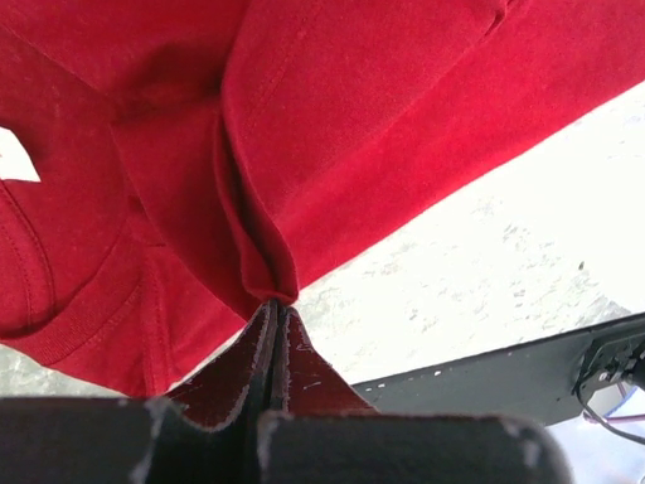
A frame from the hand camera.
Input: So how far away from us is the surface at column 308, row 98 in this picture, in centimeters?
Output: 19.6
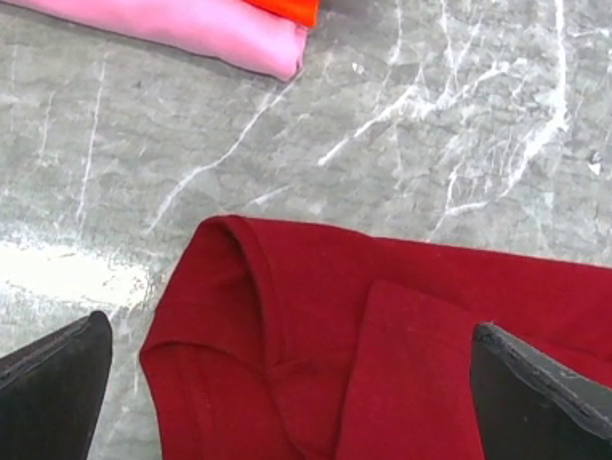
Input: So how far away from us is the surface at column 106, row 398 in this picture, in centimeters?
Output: 29.9
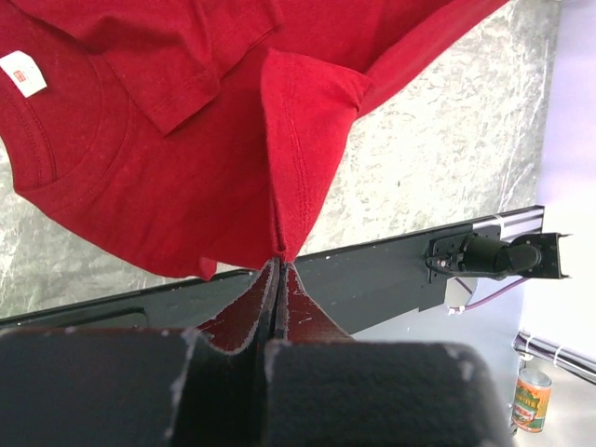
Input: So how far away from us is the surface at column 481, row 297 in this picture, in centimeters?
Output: 67.5
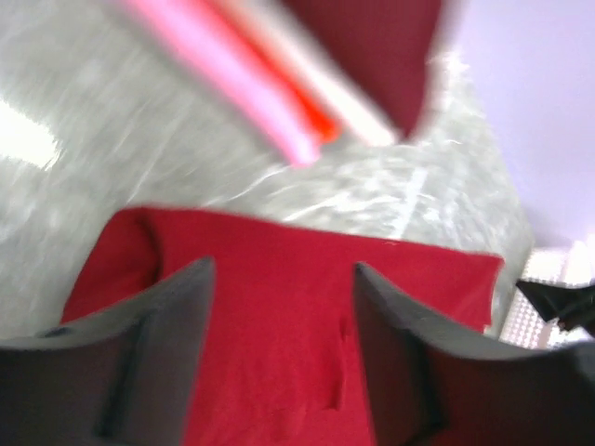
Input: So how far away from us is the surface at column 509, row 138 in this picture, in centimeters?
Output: 57.7
